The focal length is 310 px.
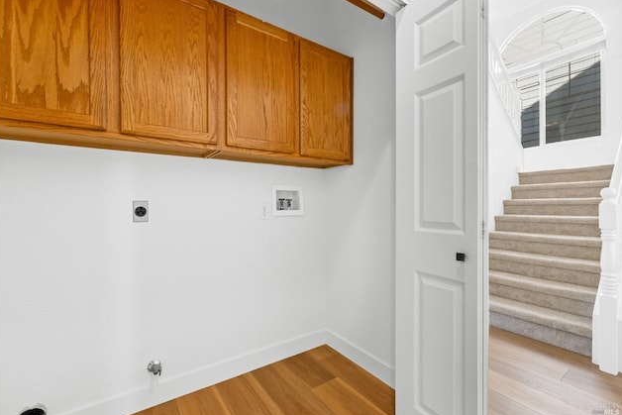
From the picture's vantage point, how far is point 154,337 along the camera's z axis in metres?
1.85

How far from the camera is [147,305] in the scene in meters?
1.83

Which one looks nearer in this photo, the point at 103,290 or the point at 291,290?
the point at 103,290

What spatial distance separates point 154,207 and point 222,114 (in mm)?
686

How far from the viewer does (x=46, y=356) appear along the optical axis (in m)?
1.57

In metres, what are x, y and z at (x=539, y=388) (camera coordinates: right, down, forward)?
(1.46, 1.16, 2.00)

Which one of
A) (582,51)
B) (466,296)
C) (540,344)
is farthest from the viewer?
(582,51)

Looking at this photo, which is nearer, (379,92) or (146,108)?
(146,108)

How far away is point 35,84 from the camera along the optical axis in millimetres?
1298

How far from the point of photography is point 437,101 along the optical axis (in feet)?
4.96

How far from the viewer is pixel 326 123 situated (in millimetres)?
2192

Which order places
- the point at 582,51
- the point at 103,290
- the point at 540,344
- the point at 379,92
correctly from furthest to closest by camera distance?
the point at 582,51
the point at 540,344
the point at 379,92
the point at 103,290

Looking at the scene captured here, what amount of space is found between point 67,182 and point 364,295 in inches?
75.9

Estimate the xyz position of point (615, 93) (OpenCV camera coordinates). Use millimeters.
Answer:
(4255, -1591, 4387)

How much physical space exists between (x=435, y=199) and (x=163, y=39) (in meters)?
1.57

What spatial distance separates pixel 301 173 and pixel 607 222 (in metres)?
2.33

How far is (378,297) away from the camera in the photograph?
215cm

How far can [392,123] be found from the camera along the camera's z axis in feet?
6.64

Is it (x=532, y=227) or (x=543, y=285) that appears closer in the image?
(x=543, y=285)

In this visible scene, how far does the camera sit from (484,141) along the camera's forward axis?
138 cm

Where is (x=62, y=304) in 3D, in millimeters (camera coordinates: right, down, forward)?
(-1279, 500, 1602)

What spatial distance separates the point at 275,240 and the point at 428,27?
1610mm

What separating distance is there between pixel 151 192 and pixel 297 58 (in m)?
1.25
